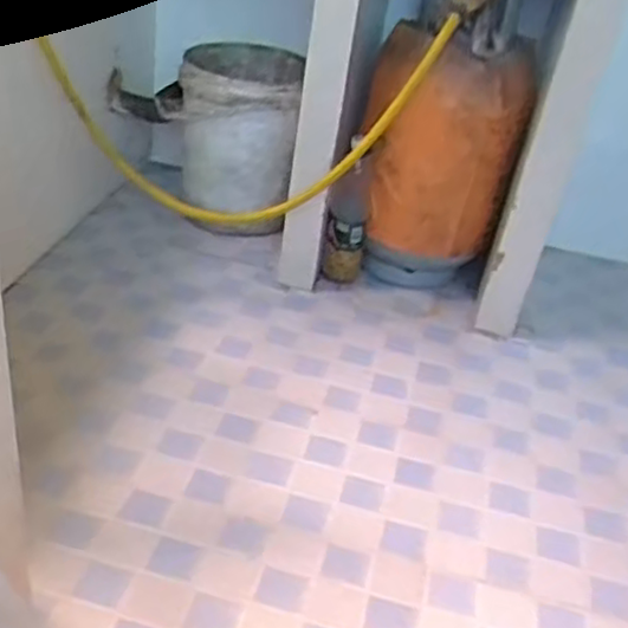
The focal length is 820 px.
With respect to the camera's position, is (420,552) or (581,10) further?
(581,10)

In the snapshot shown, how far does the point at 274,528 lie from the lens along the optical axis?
3.755 ft

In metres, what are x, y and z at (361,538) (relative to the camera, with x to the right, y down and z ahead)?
(0.067, 0.319, 1.158)

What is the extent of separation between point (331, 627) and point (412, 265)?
0.86 metres

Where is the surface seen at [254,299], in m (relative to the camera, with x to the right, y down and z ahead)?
(-0.115, -0.027, 1.597)

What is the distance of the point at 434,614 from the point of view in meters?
1.05

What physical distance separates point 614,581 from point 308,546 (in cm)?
42.6

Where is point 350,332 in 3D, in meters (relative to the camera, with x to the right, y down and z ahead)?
(0.069, 0.037, 1.571)

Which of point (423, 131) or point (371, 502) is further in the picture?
point (423, 131)

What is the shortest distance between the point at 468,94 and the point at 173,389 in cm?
73.5

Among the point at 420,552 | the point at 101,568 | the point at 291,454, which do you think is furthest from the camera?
the point at 291,454

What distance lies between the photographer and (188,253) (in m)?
1.76

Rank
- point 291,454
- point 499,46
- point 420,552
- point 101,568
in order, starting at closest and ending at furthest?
point 101,568, point 420,552, point 291,454, point 499,46

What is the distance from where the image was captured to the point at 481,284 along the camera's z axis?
63.63 inches

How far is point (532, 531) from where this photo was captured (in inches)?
47.83

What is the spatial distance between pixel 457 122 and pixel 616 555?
30.45 inches

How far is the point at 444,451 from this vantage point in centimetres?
135.2

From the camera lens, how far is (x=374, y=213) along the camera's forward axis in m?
1.68

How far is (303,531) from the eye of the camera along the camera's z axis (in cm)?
114.6

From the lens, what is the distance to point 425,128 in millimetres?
1521

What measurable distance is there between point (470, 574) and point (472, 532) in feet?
0.36

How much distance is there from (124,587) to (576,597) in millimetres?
602

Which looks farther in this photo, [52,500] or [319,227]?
[319,227]
